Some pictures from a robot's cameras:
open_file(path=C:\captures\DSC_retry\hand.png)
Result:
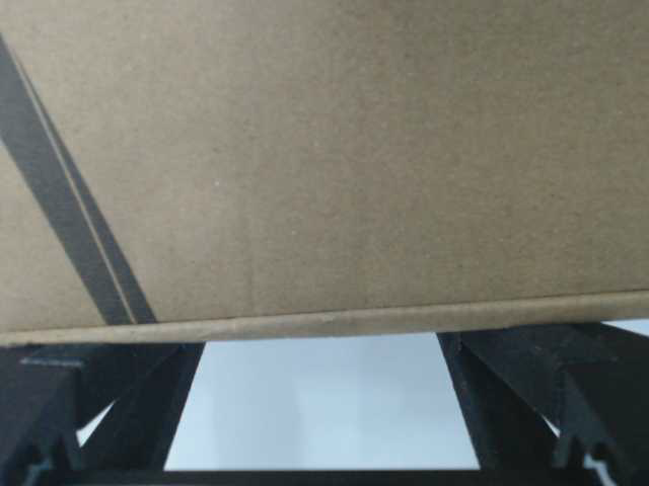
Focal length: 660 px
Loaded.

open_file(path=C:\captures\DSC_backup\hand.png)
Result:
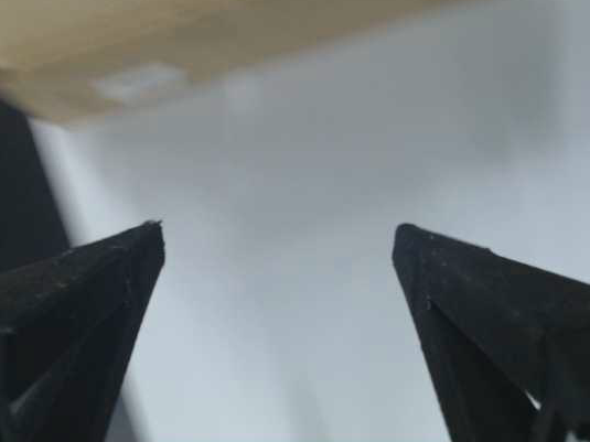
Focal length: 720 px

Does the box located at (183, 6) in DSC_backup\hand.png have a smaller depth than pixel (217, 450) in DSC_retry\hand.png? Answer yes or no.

yes

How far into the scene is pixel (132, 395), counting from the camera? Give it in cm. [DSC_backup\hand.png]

about 28.7 cm

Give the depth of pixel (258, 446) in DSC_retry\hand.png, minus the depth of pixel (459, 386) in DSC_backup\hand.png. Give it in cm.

14.8 cm

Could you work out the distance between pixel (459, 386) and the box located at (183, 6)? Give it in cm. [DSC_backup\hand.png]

about 11.3 cm

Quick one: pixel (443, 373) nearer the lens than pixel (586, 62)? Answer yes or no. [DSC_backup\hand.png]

yes

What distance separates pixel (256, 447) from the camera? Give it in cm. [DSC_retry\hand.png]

about 27.5 cm

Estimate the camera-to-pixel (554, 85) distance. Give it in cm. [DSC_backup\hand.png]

about 27.7 cm

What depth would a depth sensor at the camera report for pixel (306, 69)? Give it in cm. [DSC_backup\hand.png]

about 26.6 cm

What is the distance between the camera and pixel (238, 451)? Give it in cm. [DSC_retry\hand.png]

about 27.5 cm

